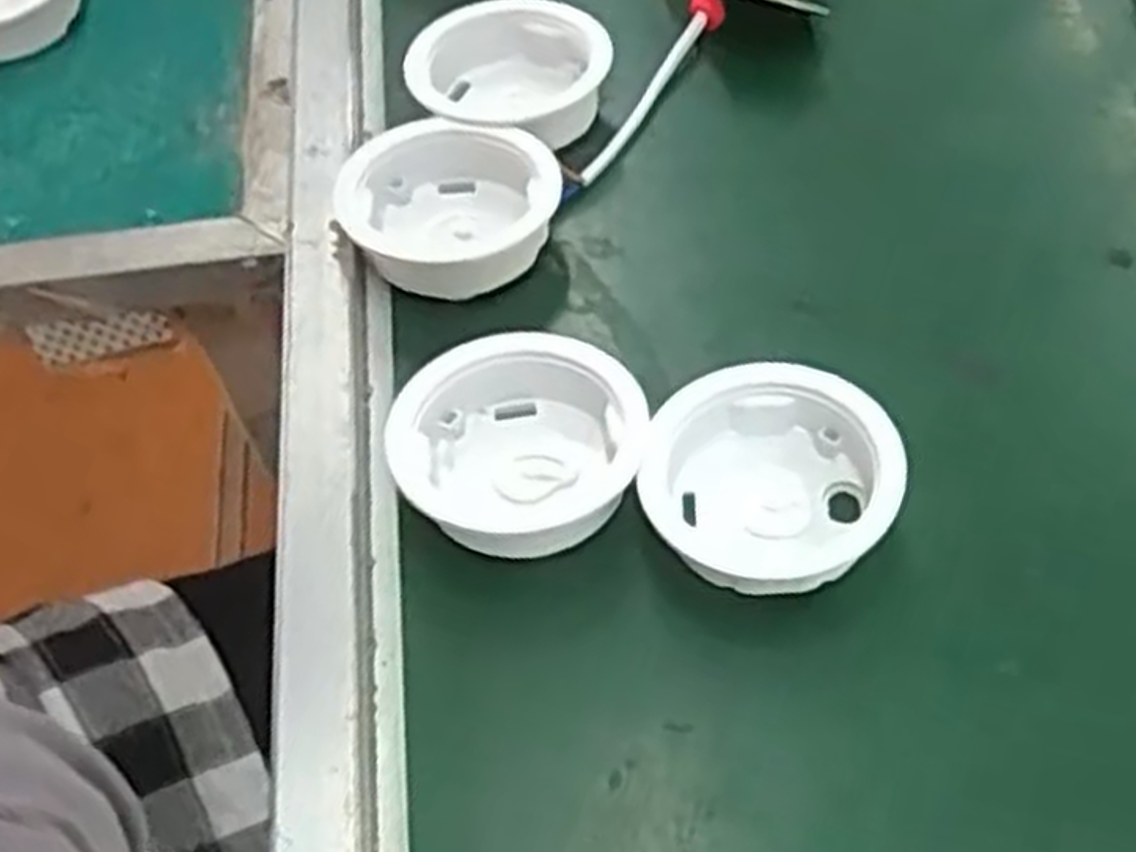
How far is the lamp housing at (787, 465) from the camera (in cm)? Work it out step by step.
Opposite edges: (634, 479), (907, 479)
Physical size: about 7.8 cm
Size in pixels = 907 - 634 = 273 px
Focal length: about 1220 px
Depth = focal length * physical size / size in pixels = 1220 * 7.8 / 273 = 34.9 cm
